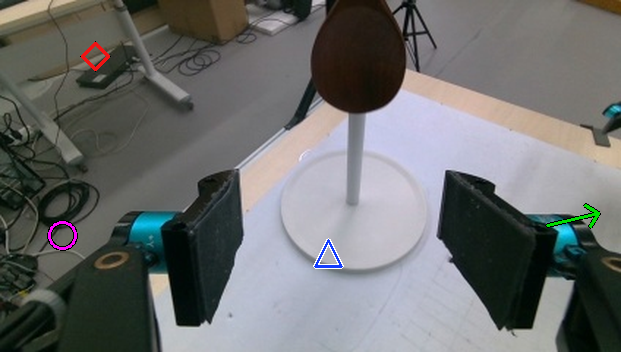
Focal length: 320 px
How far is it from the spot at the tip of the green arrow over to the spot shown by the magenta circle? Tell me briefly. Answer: About 157.0 cm, straight-line.
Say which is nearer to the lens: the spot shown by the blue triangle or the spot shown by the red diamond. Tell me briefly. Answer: The spot shown by the blue triangle is the nearer one.
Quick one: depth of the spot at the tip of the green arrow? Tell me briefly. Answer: About 43.9 cm from the camera.
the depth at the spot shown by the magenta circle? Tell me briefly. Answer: About 121.1 cm from the camera.
